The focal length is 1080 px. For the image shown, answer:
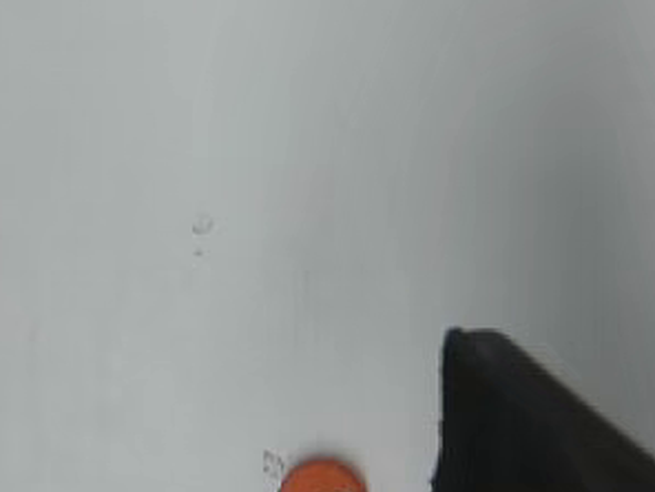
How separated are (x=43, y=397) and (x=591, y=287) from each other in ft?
0.622

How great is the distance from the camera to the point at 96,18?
393mm

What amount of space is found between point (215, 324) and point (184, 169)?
0.056m

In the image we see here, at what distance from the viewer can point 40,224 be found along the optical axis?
0.384 metres

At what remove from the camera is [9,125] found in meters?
0.390

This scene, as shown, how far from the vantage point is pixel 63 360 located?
378 millimetres

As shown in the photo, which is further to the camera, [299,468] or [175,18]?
[175,18]

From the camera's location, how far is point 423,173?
1.237 feet

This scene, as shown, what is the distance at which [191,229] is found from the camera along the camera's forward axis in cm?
38.0

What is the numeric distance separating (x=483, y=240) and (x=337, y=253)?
0.049 m

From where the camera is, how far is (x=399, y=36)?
0.384 m

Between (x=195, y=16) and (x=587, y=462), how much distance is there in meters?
0.320

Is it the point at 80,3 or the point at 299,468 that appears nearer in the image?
the point at 299,468

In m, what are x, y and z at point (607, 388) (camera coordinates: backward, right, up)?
(-0.364, 0.088, -0.045)

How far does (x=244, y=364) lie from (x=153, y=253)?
0.050m

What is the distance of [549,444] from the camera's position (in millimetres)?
96

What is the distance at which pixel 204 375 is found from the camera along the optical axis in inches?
14.71

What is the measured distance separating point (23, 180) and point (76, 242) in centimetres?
3.1

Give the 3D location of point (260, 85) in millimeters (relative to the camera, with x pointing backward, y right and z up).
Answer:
(-385, -24, 57)

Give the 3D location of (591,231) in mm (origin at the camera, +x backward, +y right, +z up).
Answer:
(-371, 86, 5)
